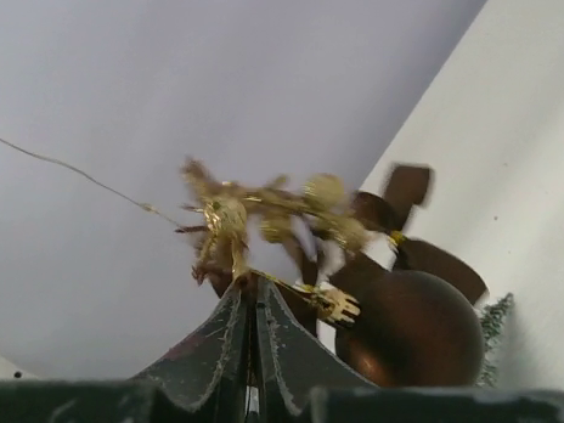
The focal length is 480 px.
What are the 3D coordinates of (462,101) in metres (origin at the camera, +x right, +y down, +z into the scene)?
(0.216, -0.132, 0.580)

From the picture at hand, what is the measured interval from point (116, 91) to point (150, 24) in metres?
0.105

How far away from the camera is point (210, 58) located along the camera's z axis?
26.97 inches

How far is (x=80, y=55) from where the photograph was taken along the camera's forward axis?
65.6cm

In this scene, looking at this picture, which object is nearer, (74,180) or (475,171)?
(475,171)

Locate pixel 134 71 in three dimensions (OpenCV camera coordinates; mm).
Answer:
(-210, -199, 673)

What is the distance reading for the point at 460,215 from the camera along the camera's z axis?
0.475 m

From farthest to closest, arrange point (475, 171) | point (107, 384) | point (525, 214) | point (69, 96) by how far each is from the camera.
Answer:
point (69, 96), point (475, 171), point (525, 214), point (107, 384)

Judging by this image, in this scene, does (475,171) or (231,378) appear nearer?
(231,378)

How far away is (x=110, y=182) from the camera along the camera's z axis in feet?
2.347

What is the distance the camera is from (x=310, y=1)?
68.3cm

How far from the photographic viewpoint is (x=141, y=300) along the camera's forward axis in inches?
30.85

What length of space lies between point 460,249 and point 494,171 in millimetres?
84

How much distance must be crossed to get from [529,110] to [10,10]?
64.3 centimetres

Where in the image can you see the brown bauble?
(412, 326)

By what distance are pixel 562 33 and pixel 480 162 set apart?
147mm

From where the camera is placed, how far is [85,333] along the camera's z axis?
2.582ft

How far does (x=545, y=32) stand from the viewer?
0.507 meters
